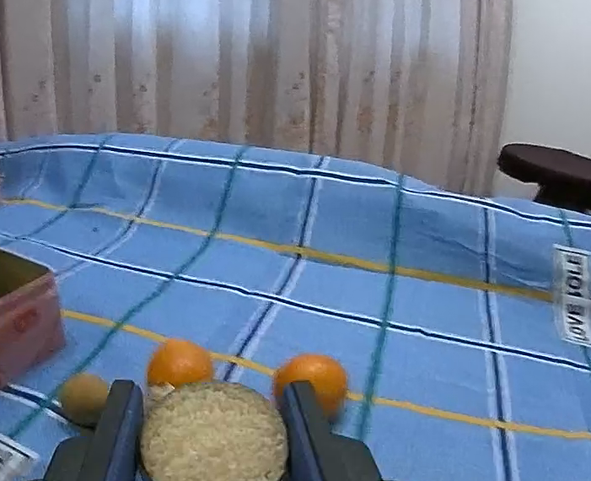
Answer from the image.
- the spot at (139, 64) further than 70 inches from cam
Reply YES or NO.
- NO
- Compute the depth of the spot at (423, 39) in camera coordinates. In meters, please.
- Relative to the camera, the spot at (423, 39) sits at a depth of 1.940 meters.
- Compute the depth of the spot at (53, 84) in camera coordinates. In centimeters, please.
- Seen from the camera, the spot at (53, 84) lies at a depth of 103.8 centimeters.
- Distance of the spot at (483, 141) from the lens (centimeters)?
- The camera is separated from the spot at (483, 141) by 235.1 centimeters.
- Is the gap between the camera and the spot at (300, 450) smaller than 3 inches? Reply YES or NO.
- NO
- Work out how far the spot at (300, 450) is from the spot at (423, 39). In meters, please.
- Measured in 3D, the distance from the spot at (300, 450) to the spot at (423, 39) is 2.098 meters.
